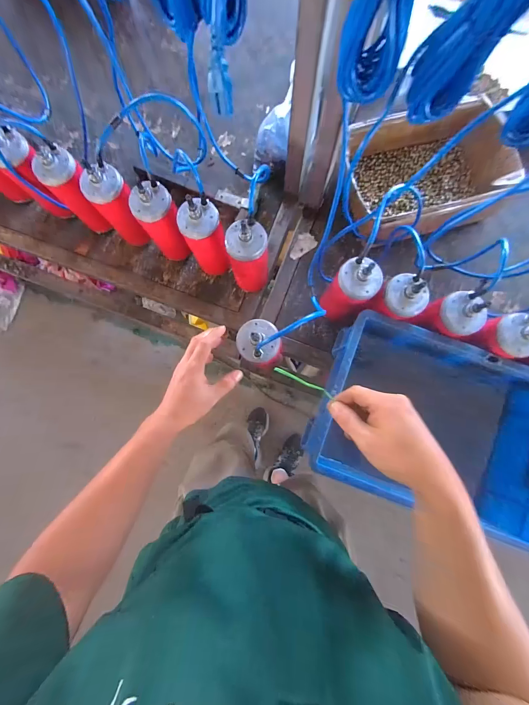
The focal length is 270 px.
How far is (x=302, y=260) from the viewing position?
2.140 ft

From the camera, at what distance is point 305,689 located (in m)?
0.181

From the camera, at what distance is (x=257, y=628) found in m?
0.220

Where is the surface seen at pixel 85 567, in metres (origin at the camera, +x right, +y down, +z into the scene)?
(-0.196, 0.236, 0.300)

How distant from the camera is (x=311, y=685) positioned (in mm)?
184

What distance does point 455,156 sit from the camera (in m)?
0.661

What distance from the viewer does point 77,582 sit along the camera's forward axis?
0.292 m

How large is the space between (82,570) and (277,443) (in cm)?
113.5

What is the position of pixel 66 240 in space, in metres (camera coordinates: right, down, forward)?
(-0.476, -0.271, 0.659)

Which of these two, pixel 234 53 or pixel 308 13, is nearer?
pixel 308 13

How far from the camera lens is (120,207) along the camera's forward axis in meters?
0.591

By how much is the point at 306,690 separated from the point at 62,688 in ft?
0.550

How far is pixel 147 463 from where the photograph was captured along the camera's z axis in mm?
381

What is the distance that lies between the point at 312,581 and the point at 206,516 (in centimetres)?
18.3

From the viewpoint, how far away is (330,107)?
0.418m

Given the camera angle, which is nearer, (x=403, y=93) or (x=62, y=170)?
(x=403, y=93)

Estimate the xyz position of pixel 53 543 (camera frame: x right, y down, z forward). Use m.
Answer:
(-0.237, 0.214, 0.307)

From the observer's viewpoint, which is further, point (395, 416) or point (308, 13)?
point (308, 13)

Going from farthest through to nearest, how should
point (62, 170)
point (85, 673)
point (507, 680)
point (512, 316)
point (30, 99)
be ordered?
1. point (30, 99)
2. point (62, 170)
3. point (512, 316)
4. point (507, 680)
5. point (85, 673)

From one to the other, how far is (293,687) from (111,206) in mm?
747

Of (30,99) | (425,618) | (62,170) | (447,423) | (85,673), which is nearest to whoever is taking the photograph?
(85,673)

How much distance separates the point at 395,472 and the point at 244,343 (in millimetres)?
283

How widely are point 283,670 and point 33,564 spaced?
0.906ft
